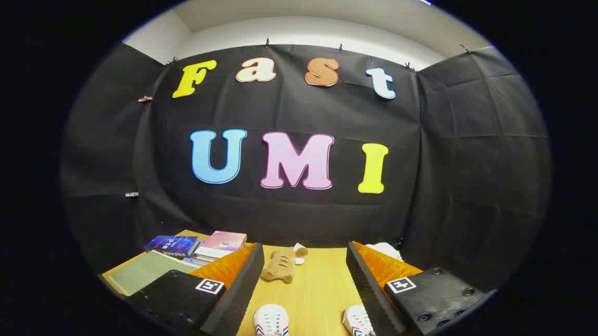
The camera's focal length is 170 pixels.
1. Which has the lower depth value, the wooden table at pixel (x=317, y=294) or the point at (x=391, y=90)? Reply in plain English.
It looks like the wooden table at pixel (x=317, y=294) is nearer.
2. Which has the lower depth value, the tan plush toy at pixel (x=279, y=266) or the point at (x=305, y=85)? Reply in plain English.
It looks like the tan plush toy at pixel (x=279, y=266) is nearer.
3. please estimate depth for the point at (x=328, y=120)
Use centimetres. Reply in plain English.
Estimated at 84.6 centimetres.
